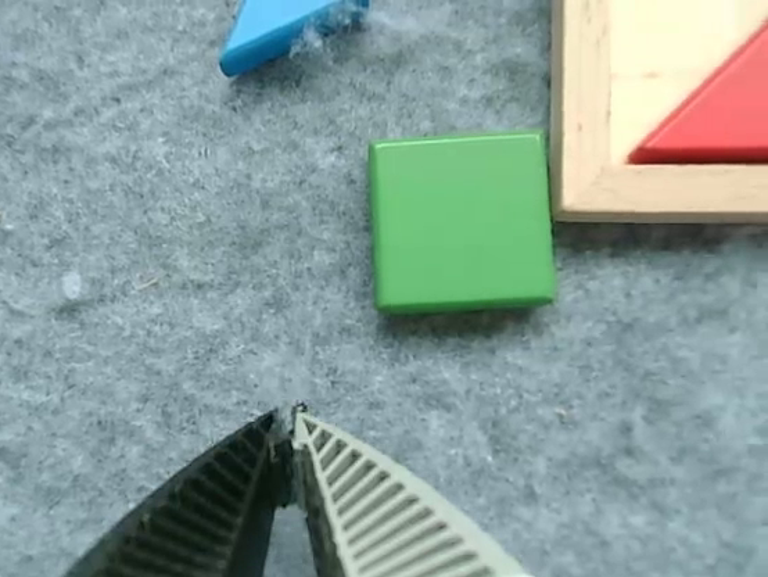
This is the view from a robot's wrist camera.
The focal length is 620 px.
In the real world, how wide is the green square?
3.6 cm
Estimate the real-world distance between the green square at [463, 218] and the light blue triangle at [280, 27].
5.5 cm
